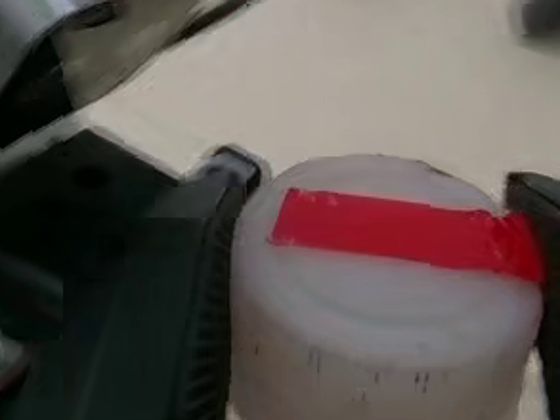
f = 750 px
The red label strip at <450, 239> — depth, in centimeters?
8.8 centimeters
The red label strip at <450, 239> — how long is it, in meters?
0.031 meters
